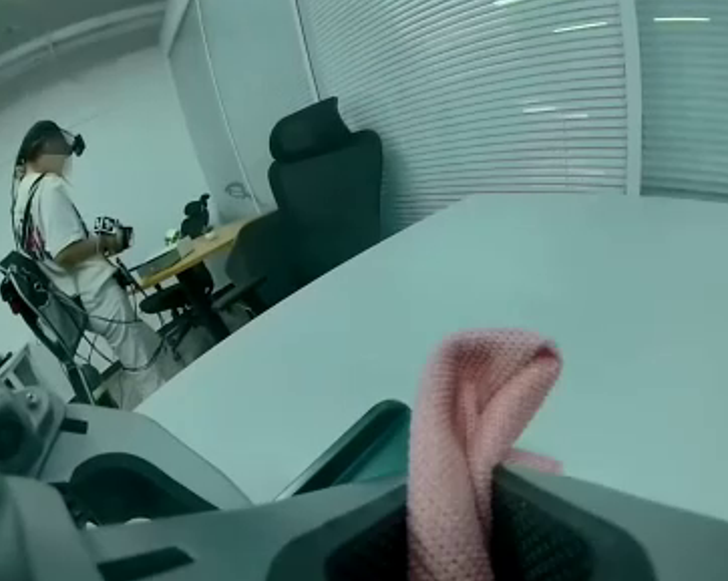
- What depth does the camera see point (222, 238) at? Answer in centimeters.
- It's roughly 172.6 cm from the lens.
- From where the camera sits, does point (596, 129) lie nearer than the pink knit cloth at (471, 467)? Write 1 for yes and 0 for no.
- 0
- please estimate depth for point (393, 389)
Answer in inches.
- Approximately 10.0 in.
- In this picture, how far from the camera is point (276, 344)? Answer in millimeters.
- Estimated at 403 mm.
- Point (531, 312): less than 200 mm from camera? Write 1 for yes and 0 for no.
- 0
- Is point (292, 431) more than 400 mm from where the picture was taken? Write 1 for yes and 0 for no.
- 0
